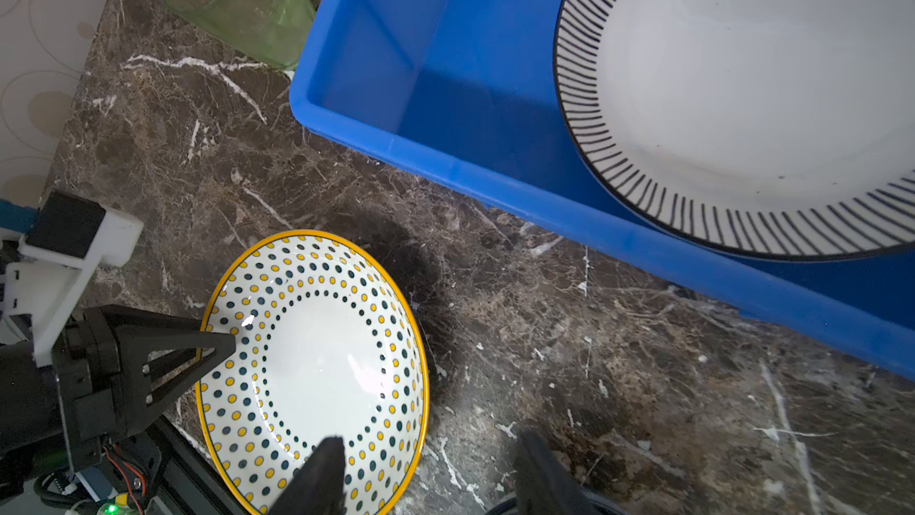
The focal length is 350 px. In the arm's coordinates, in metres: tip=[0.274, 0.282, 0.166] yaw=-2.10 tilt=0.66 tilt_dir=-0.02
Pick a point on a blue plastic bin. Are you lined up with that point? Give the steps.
Blue plastic bin: at (422, 82)
Going straight down, the gripper lands at: (508, 354)
Offset right in the image ≈ -0.058 m
Offset up in the image ≈ 0.188 m
Image right, in the arm's axes = (cos(yaw), sin(yaw)) = (cos(-2.10), sin(-2.10)) = (-0.505, -0.863)
Image up, in the arm's axes = (-sin(yaw), cos(yaw)) = (0.863, -0.505)
Move = offset right × image right + offset up × image up = -0.058 × (-0.505, -0.863) + 0.188 × (0.863, -0.505) = (0.192, -0.045) m
Target = tip + move = (0.274, 0.282) + (0.192, -0.045) = (0.466, 0.237) m
Distance to move = √(0.192² + (-0.045)²) = 0.197 m
Lined up (within 0.02 m)? 0.197 ≥ 0.02, so no
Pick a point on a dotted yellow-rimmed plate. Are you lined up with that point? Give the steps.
Dotted yellow-rimmed plate: at (325, 371)
Going straight down, the gripper lands at: (508, 354)
Offset right in the image ≈ -0.141 m
Offset up in the image ≈ -0.018 m
Image right, in the arm's axes = (cos(yaw), sin(yaw)) = (cos(-2.10), sin(-2.10)) = (-0.505, -0.863)
Image up, in the arm's axes = (-sin(yaw), cos(yaw)) = (0.863, -0.505)
Move = offset right × image right + offset up × image up = -0.141 × (-0.505, -0.863) + (-0.018) × (0.863, -0.505) = (0.056, 0.131) m
Target = tip + move = (0.274, 0.282) + (0.056, 0.131) = (0.330, 0.413) m
Distance to move = √(0.056² + 0.131²) = 0.142 m
Lined up (within 0.02 m)? 0.142 ≥ 0.02, so no
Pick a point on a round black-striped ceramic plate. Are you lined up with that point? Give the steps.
Round black-striped ceramic plate: at (741, 65)
Going straight down, the gripper lands at: (508, 354)
Offset right in the image ≈ 0.124 m
Offset up in the image ≈ 0.146 m
Image right, in the arm's axes = (cos(yaw), sin(yaw)) = (cos(-2.10), sin(-2.10)) = (-0.505, -0.863)
Image up, in the arm's axes = (-sin(yaw), cos(yaw)) = (0.863, -0.505)
Move = offset right × image right + offset up × image up = 0.124 × (-0.505, -0.863) + 0.146 × (0.863, -0.505) = (0.063, -0.181) m
Target = tip + move = (0.274, 0.282) + (0.063, -0.181) = (0.337, 0.101) m
Distance to move = √(0.063² + (-0.181)²) = 0.192 m
Lined up (within 0.02 m)? 0.192 ≥ 0.02, so no
